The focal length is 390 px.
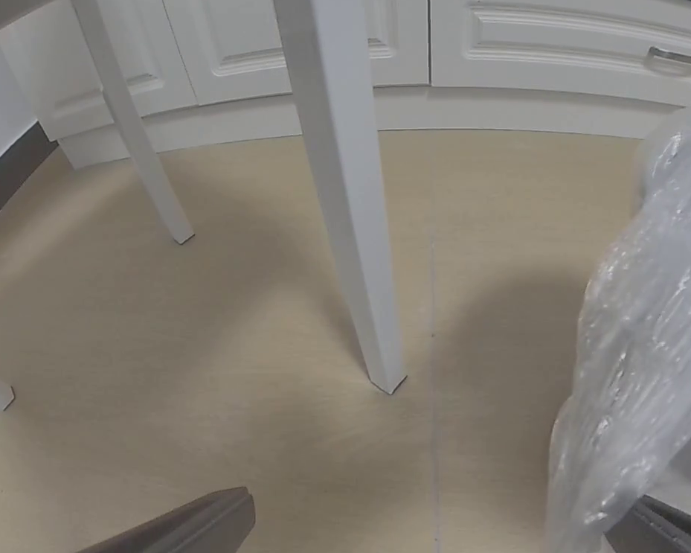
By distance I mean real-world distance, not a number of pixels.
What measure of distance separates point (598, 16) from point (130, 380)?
0.772 metres

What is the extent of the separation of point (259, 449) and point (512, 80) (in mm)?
611

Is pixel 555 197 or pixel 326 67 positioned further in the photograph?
pixel 555 197

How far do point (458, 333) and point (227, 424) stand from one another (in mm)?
238

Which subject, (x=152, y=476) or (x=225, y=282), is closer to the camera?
(x=152, y=476)

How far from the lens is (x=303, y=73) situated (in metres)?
0.148

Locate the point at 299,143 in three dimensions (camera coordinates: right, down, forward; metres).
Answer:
(-0.085, -0.234, 0.674)

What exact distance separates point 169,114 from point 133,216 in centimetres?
21.1

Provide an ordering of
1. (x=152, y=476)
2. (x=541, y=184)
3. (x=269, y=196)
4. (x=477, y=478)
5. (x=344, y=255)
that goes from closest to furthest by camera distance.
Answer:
(x=344, y=255)
(x=477, y=478)
(x=152, y=476)
(x=541, y=184)
(x=269, y=196)

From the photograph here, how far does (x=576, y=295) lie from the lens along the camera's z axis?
0.368 metres

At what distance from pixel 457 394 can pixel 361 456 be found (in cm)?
10.1

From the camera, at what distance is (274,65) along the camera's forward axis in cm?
59.0

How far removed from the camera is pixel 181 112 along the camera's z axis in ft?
2.226

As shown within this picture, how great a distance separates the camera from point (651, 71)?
454mm

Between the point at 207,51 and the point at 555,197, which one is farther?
the point at 207,51

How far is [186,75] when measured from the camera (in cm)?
61.6

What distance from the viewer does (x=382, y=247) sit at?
8.79 inches

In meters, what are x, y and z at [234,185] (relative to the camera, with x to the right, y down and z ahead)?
(-0.179, -0.145, 0.616)

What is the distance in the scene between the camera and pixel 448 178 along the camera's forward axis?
1.764 feet

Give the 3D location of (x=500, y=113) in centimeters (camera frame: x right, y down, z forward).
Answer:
(25.2, -28.2, 59.3)

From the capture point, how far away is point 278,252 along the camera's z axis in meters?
0.488

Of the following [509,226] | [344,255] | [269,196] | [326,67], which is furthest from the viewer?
[269,196]

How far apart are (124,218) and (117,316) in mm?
224
